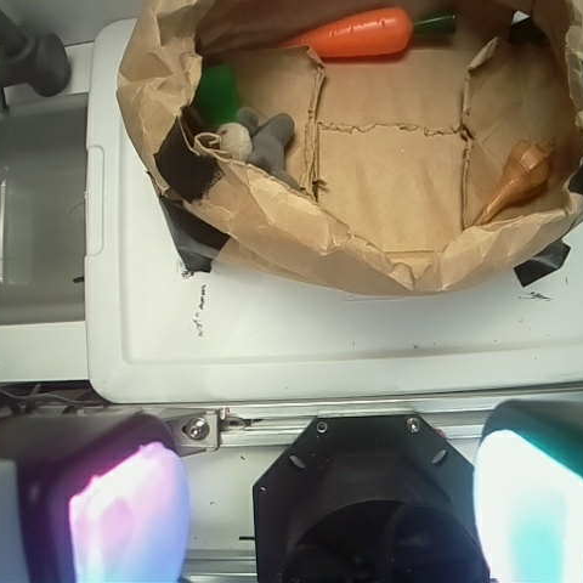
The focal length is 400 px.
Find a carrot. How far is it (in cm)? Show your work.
Position in the image: (373, 33)
Edge pixels: (283, 46), (413, 27)
Apparent span = sqrt((413 - 283)**2 + (46 - 27)**2) = 131 px
Physical span ~ 9.5 cm
Depth = focal length * physical span / apparent span = 400 * 9.5 / 131 = 29.0 cm
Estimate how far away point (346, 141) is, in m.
0.287
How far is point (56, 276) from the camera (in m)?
0.327
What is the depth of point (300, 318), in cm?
28.4
